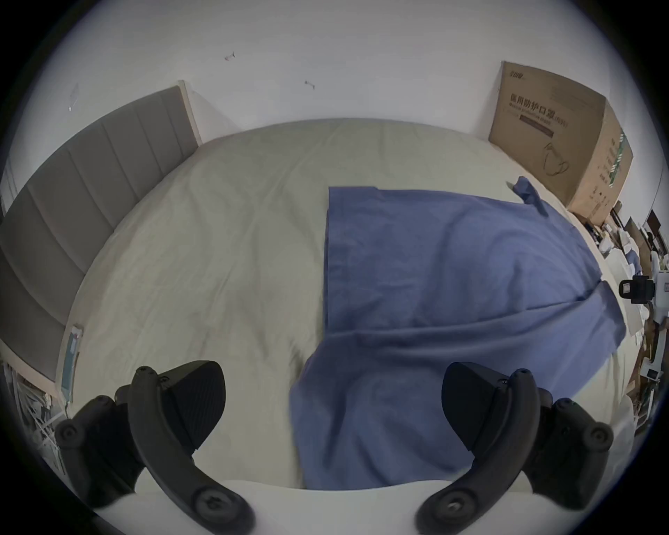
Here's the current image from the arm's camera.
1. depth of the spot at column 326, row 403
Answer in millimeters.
about 132 mm
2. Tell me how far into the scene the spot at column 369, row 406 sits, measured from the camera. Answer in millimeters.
about 128 mm
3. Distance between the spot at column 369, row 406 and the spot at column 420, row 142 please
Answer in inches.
about 25.2 in
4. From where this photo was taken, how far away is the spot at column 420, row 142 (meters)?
about 0.481 m
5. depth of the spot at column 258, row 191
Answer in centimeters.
about 31.9 cm
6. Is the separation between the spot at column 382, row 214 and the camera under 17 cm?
nope
